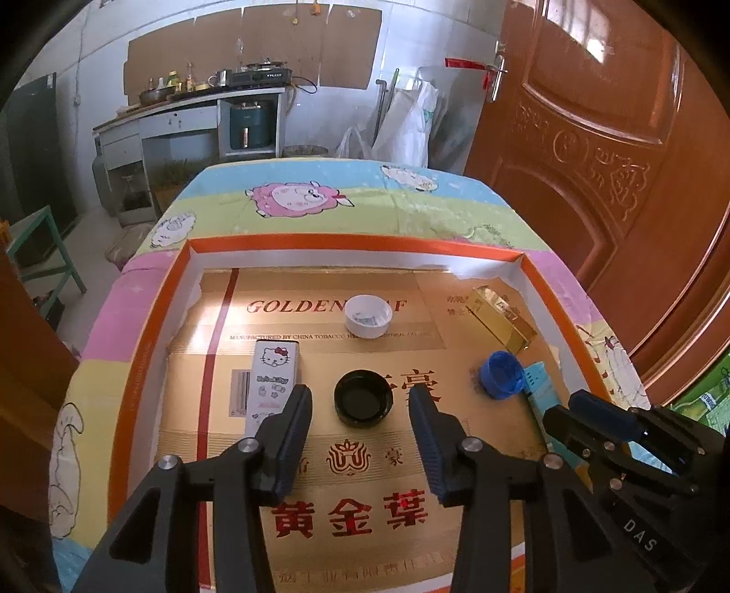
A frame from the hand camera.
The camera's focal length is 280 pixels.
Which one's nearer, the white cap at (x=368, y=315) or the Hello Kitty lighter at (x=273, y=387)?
the Hello Kitty lighter
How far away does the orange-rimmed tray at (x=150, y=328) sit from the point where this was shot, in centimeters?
13.1 centimeters
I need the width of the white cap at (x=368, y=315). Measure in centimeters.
3.0 centimeters
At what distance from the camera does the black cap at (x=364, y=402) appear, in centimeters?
14.0 centimeters
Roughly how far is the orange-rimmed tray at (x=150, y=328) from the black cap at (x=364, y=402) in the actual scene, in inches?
5.2 inches
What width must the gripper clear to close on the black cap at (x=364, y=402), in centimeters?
3.0 centimeters
